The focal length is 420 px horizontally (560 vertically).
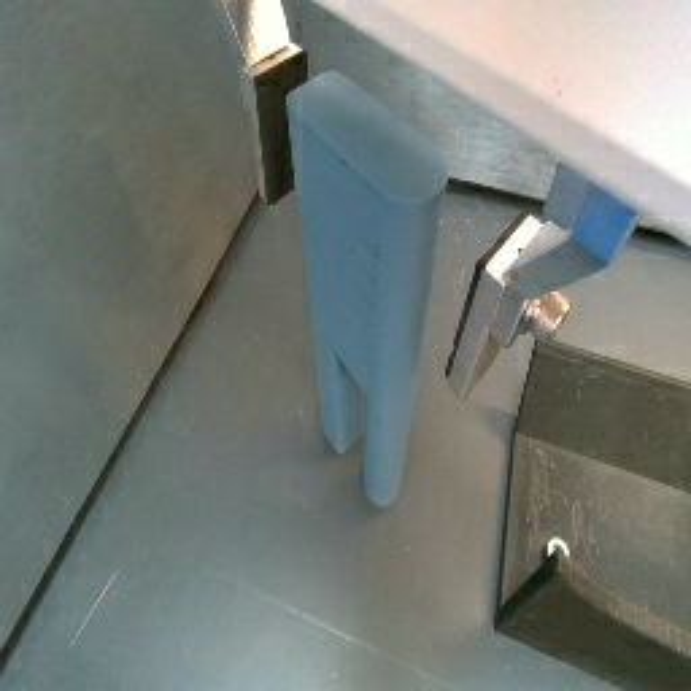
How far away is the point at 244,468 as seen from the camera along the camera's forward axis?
0.770 feet

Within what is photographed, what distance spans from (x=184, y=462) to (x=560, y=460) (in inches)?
8.03

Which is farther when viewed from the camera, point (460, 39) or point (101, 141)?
point (101, 141)

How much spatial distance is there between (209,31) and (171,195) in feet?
0.371

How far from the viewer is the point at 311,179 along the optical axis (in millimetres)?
134

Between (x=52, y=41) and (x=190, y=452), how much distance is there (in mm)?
193

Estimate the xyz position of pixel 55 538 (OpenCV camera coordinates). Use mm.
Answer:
(-141, 71, 209)

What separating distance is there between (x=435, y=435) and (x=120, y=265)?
0.651ft

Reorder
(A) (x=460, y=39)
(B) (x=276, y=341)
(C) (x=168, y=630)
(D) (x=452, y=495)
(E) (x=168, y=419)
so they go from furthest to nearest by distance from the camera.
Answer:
(B) (x=276, y=341) → (E) (x=168, y=419) → (D) (x=452, y=495) → (C) (x=168, y=630) → (A) (x=460, y=39)

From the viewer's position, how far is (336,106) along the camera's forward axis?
12.2 cm

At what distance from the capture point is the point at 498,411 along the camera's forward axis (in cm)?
24.4

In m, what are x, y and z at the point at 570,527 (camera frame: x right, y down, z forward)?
(0.115, 0.066, 0.206)

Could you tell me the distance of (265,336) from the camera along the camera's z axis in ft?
0.903

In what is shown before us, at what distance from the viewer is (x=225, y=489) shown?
0.229m

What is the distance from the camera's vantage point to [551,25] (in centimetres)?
6.3

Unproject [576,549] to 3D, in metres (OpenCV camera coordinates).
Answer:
(0.115, 0.072, 0.201)

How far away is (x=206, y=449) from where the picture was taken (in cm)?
24.1

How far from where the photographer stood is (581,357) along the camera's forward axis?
8.46 inches

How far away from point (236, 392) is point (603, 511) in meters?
0.204

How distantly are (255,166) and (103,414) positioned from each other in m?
0.180

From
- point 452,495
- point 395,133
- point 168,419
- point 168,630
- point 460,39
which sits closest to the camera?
point 460,39

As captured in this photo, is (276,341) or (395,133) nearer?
(395,133)

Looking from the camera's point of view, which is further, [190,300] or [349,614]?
[190,300]
